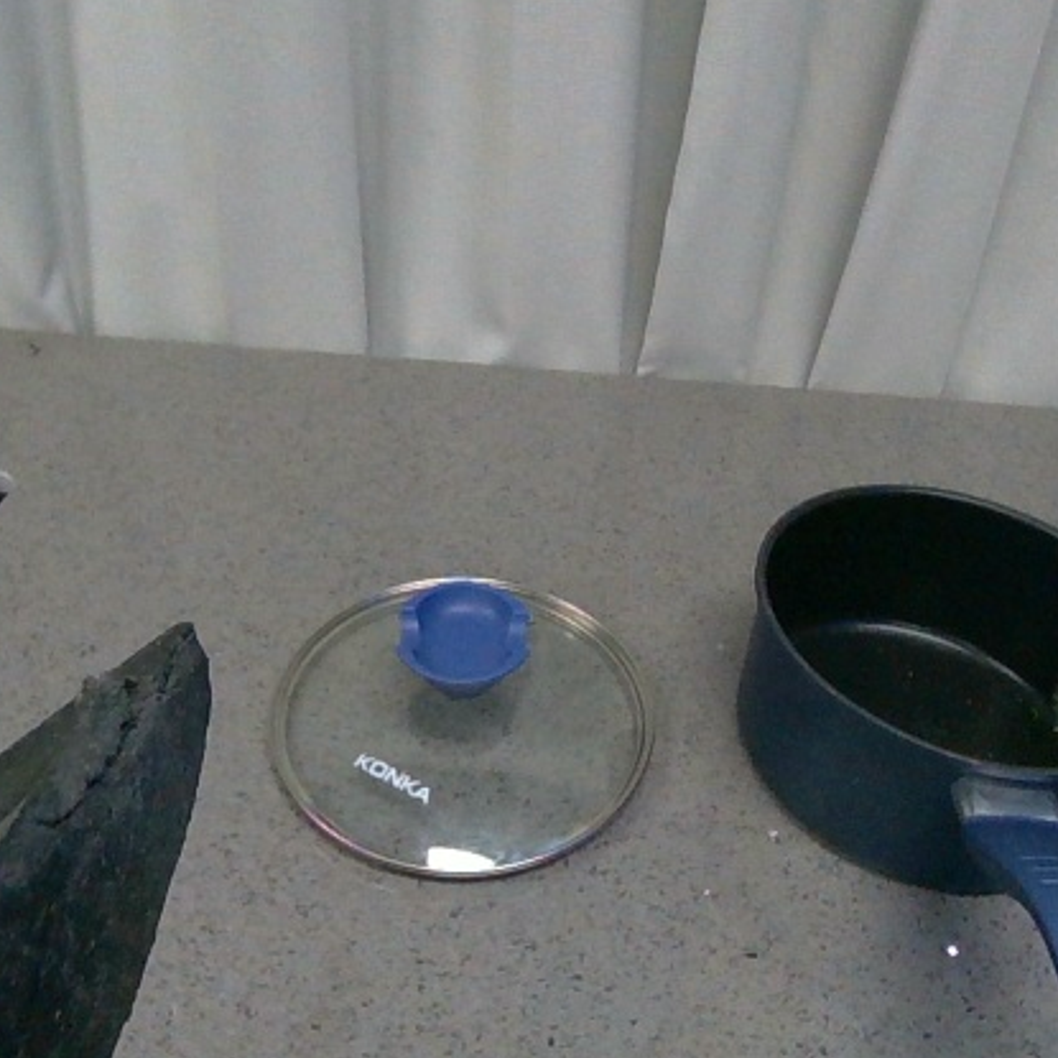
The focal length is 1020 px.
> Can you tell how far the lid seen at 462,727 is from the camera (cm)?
46 cm.
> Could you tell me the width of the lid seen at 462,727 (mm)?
167 mm.
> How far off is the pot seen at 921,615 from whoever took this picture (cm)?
52 cm.
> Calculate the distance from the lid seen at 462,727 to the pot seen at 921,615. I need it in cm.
24 cm.
